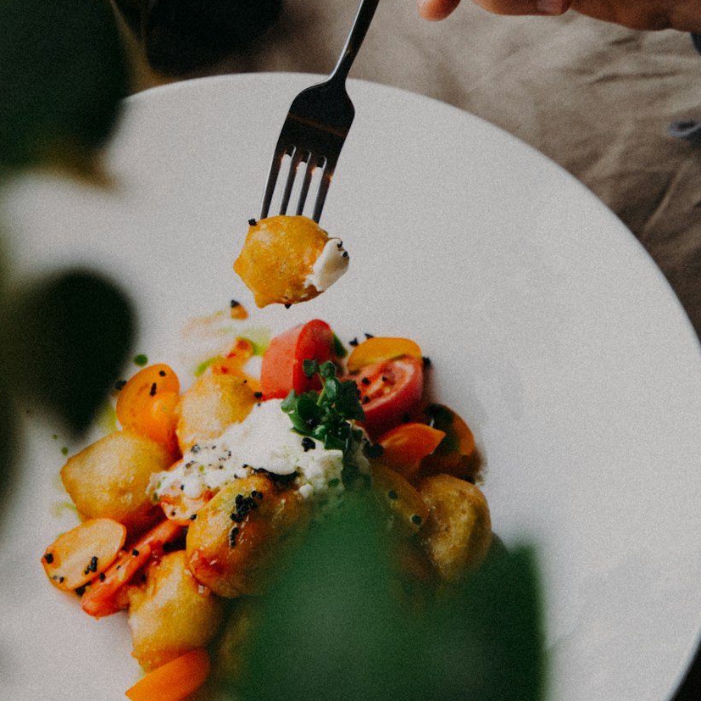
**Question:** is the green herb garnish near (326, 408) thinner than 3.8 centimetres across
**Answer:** Yep

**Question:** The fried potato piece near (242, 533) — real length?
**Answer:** 4.0 centimetres

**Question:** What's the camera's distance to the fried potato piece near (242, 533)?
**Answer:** 54.0 centimetres

